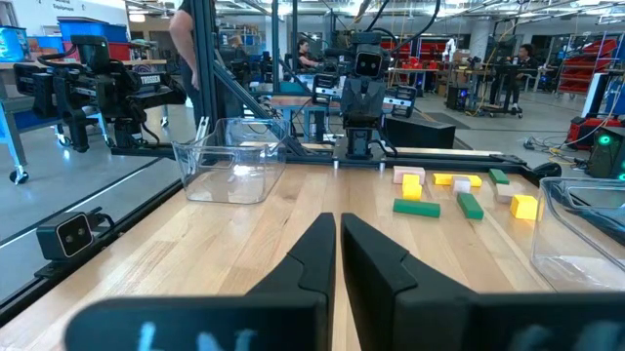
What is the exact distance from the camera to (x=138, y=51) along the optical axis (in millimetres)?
3770

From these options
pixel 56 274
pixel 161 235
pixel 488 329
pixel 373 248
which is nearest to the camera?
pixel 488 329

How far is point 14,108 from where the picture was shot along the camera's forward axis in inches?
101.53

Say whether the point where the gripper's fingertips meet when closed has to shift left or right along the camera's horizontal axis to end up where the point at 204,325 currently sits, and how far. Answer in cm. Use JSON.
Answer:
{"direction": "left", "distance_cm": 2.2}

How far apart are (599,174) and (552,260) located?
11.563 ft

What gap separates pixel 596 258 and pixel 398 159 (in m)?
0.400

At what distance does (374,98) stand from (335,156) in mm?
202

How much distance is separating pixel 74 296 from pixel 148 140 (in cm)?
60.4

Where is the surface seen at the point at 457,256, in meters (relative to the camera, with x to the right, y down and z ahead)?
(0.190, 0.110, 0.406)

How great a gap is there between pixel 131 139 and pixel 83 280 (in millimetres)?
533

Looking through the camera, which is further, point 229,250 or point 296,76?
point 296,76

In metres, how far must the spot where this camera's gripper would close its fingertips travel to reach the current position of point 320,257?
0.039

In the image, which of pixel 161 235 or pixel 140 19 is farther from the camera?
pixel 140 19

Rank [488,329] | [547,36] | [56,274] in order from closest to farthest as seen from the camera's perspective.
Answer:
[488,329] < [56,274] < [547,36]

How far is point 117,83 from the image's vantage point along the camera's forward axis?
29.54 inches

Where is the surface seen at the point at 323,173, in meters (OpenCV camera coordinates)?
(0.028, 0.001, 0.699)

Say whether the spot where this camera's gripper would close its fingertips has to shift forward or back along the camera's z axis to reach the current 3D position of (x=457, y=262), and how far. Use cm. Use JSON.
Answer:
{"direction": "forward", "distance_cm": 28.3}

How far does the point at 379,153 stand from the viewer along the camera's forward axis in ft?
2.493

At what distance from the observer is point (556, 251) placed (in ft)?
1.369

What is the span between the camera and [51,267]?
0.366m

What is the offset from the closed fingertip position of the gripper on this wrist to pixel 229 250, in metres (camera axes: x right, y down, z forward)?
(-0.117, 0.084, 0.305)

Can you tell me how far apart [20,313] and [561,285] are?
56.8 centimetres

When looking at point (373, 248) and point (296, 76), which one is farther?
point (296, 76)

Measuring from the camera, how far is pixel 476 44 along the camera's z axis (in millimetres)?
4713

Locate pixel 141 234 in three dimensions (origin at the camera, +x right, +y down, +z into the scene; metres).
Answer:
(-0.243, 0.089, 0.448)

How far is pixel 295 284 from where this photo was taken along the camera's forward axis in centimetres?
6.1

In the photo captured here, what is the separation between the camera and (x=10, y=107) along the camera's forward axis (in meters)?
2.534
